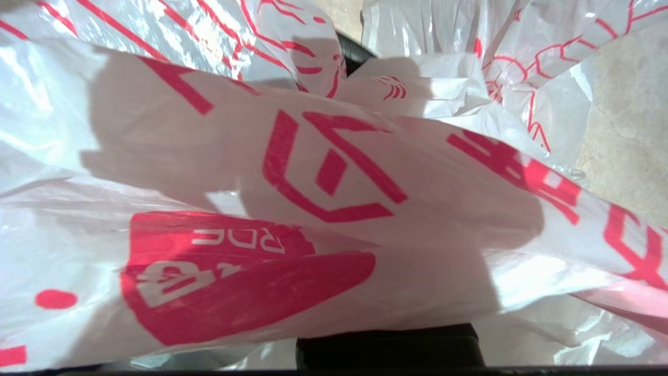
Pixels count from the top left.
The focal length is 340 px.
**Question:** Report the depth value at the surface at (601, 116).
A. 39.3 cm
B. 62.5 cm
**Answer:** A

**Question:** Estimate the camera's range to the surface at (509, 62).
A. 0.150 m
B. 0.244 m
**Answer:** B

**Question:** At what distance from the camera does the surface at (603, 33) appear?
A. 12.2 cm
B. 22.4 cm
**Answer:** B

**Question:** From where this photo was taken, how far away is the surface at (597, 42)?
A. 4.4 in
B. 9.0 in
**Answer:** B

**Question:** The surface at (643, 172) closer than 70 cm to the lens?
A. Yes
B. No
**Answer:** A

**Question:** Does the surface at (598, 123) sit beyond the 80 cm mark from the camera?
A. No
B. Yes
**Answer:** A

